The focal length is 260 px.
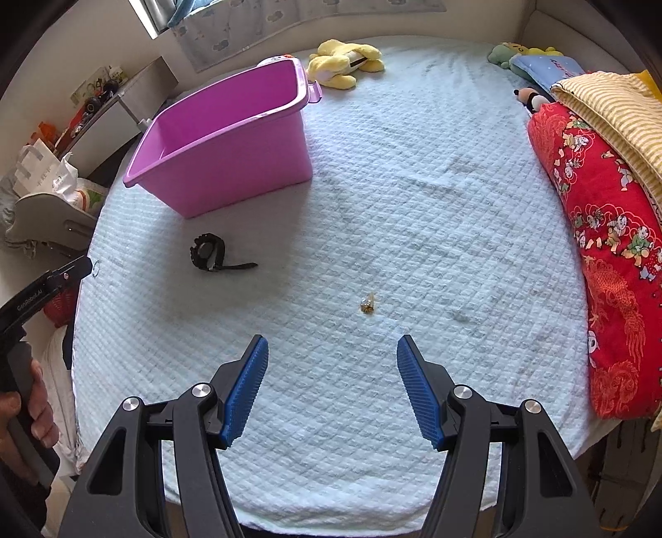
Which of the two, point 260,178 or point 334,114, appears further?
point 334,114

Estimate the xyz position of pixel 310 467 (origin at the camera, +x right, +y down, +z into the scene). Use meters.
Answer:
(-0.031, 0.265, 0.296)

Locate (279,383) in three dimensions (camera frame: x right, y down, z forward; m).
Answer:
(-0.077, 0.148, 0.348)

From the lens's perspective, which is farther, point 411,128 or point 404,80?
point 404,80

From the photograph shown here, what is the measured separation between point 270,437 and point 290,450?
3.5cm

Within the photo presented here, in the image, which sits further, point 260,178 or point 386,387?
point 260,178

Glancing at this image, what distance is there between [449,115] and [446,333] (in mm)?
520

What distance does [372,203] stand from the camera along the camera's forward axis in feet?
1.389

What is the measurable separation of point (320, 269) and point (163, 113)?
0.526m

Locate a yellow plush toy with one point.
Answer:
(345, 62)

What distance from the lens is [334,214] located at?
42.5 centimetres

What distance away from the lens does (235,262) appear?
42.8 centimetres

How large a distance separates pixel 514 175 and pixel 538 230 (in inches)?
5.36

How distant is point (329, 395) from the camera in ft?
1.083

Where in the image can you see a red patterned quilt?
(596, 231)

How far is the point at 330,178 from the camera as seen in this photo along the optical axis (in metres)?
0.450

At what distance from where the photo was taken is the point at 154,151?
399 mm

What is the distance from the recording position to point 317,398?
33.1cm

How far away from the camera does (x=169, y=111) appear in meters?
0.397
